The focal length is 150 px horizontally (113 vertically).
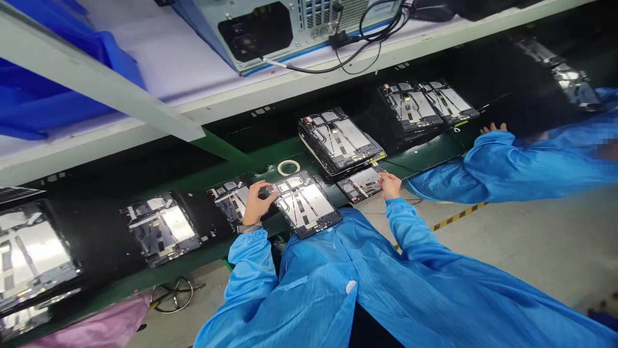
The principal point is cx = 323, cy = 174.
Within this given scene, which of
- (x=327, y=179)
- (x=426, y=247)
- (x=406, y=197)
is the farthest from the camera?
(x=406, y=197)

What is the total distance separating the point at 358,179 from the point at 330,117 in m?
0.37

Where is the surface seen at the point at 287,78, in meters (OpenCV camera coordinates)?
(-0.075, -0.268, 0.317)

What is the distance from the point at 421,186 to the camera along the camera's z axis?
956mm

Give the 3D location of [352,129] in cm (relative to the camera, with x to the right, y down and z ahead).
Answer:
(9.2, -18.8, 47.4)

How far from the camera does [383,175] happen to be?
553 millimetres

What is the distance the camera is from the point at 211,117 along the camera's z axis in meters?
0.32

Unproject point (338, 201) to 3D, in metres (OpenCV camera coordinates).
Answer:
(0.072, 0.163, 0.712)

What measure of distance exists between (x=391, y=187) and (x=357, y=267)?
1.151 ft

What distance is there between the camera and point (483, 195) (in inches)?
28.53

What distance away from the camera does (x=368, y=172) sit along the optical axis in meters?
0.71

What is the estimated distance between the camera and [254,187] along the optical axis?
458 millimetres

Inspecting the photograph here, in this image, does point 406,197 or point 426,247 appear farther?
point 406,197

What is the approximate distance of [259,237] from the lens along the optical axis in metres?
0.40

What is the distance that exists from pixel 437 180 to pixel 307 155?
78.4cm

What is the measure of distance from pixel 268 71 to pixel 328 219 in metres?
0.51

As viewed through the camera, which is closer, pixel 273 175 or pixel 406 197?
pixel 273 175

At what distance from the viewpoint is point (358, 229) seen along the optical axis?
46.2 cm

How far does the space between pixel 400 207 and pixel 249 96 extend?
0.54 m

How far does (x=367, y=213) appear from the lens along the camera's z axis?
1414 millimetres

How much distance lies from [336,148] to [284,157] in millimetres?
363

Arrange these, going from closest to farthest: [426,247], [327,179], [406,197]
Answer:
[426,247]
[327,179]
[406,197]
